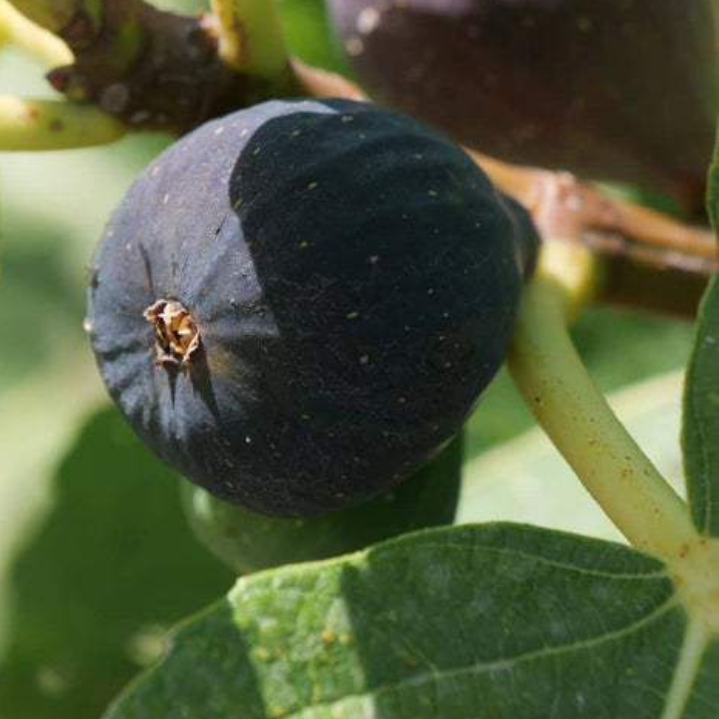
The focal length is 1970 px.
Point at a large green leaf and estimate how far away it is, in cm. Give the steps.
Pixel: (435, 650)
Edge pixels: (116, 701), (704, 641)
Size in the image = sqrt((704 - 116)^2 + (701 - 641)^2) = 591 px
Actual size ≈ 6.1 cm
Distance from the camera = focal length * actual size / size in the image = 1970 * 6.1 / 591 = 20.3 cm
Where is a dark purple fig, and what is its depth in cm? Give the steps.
Pixel: (304, 301)
Edge pixels: (116, 400), (505, 199)
Size in the image = sqrt((505 - 116)^2 + (400 - 199)^2) = 438 px
Actual size ≈ 4.7 cm
Distance from the camera = focal length * actual size / size in the image = 1970 * 4.7 / 438 = 21.1 cm
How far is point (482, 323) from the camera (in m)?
0.215
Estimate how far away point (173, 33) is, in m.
0.243
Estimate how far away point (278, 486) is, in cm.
21.4
